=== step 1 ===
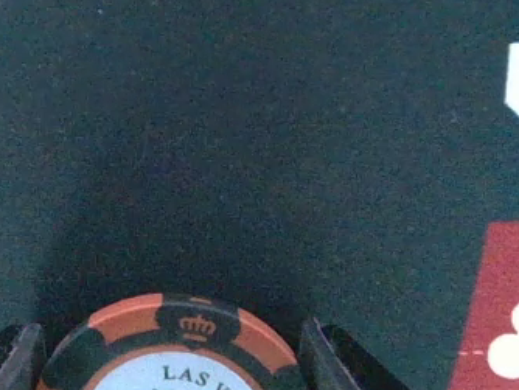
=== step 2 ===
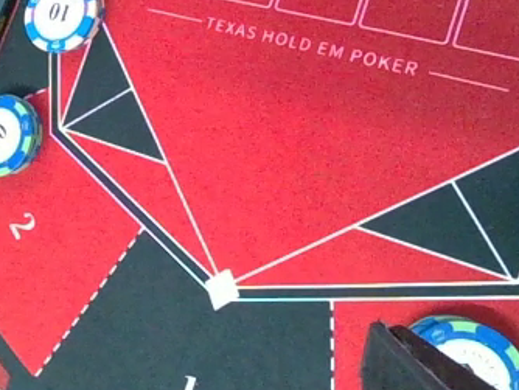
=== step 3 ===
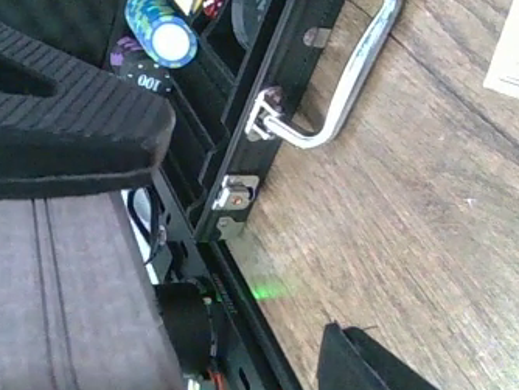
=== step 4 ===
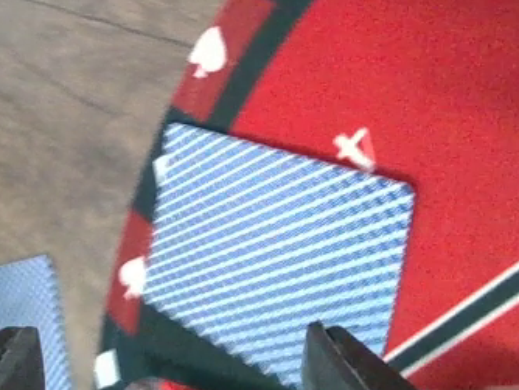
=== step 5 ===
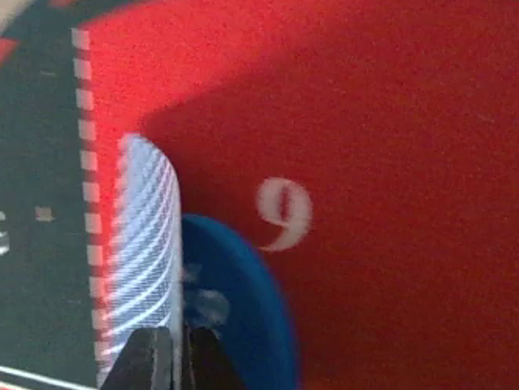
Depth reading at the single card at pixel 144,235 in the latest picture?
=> 11.9 cm from the camera.
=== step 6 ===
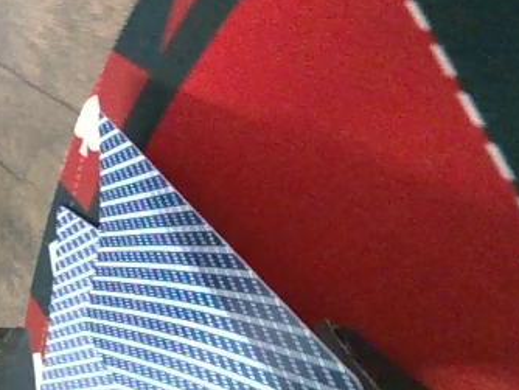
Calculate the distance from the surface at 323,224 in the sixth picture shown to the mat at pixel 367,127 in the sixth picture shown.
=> Best guess: 1.8 cm.
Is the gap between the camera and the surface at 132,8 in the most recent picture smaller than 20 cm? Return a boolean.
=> True
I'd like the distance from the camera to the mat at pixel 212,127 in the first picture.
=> 9.5 cm.
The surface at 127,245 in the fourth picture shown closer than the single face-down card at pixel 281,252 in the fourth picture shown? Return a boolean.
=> False
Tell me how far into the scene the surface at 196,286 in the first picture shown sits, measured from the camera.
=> I'd estimate 10.0 cm.
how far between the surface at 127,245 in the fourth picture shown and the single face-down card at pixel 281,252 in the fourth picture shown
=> Looks like 6.8 cm.
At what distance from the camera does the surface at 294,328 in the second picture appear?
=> Roughly 25.4 cm.
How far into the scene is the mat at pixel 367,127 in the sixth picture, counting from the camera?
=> 9.4 cm.
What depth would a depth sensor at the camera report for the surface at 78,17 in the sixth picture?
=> Roughly 15.4 cm from the viewpoint.
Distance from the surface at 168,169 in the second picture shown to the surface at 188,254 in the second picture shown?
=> 3.9 cm
